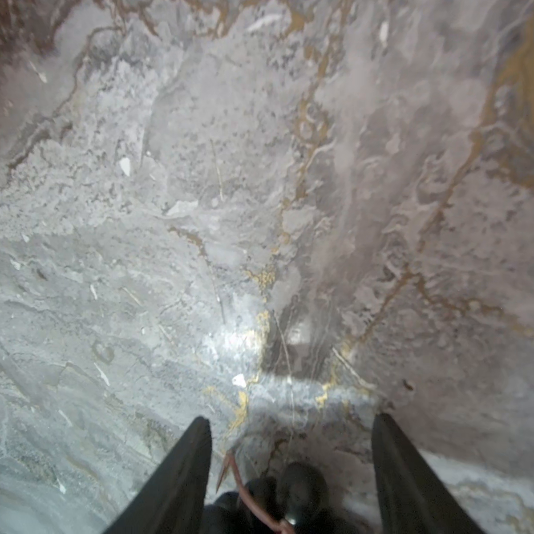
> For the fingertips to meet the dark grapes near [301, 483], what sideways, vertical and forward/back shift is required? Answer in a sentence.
Go 0.2 centimeters to the right, 1.6 centimeters down and 0.5 centimeters back.
